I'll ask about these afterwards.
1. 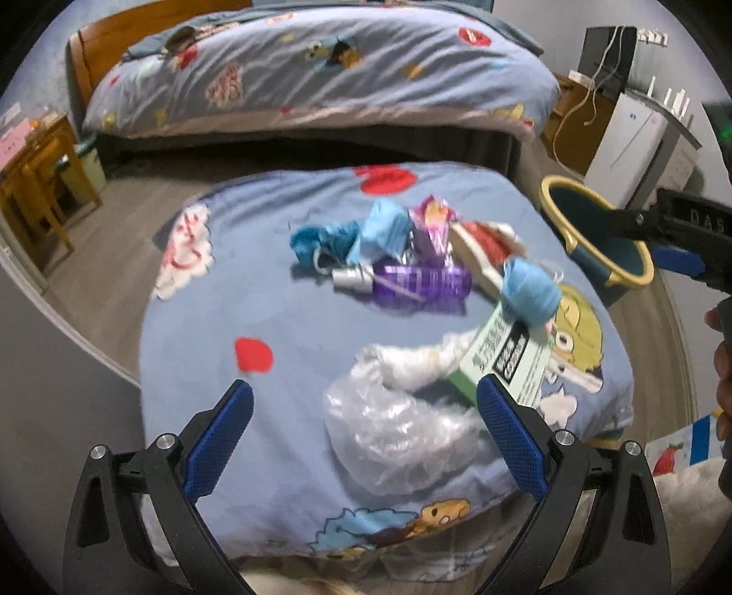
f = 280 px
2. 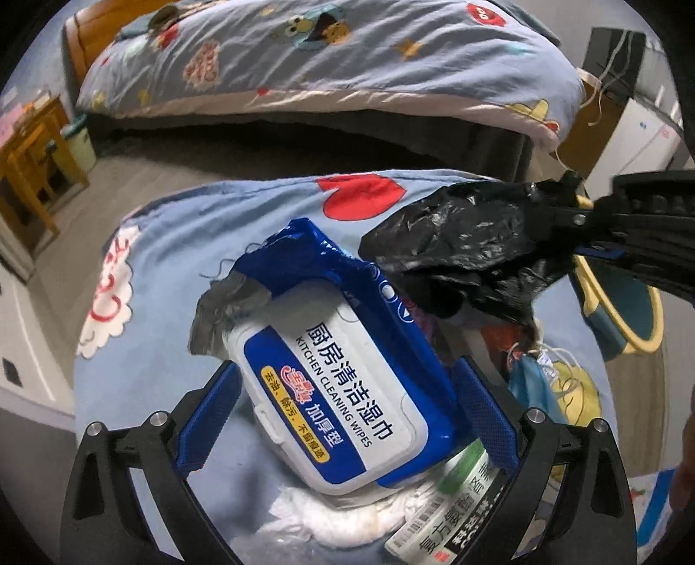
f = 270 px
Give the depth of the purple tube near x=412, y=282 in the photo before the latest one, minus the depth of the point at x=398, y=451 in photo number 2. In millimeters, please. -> 157 mm
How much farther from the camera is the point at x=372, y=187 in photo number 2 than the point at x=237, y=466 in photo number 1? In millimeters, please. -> 100 mm
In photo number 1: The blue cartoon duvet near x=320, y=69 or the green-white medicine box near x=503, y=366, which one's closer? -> The green-white medicine box
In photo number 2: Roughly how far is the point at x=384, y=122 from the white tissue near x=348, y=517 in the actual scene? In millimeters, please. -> 571 mm
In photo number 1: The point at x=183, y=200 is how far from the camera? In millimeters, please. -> 722 mm
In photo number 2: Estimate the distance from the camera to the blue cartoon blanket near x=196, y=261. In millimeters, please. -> 215 mm
